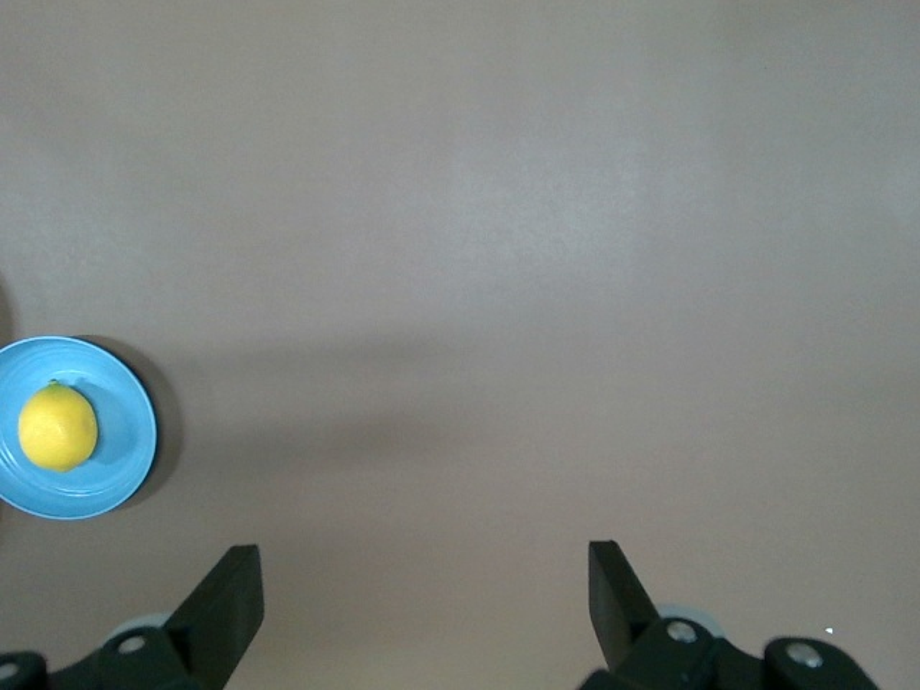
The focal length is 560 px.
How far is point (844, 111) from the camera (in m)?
0.577
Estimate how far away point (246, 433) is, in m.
0.609
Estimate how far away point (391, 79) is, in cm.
56.4
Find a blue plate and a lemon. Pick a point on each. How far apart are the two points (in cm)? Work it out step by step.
Blue plate: pixel (104, 482), depth ≈ 59.9 cm
Lemon: pixel (59, 431), depth ≈ 54.3 cm
Difference in the image plane ≈ 6.4 cm
Depth difference = 59.9 - 54.3 = 5.6 cm
Total distance = √(difference in the image plane² + depth difference²) = √(6.4² + 5.6²) = 8.5 cm
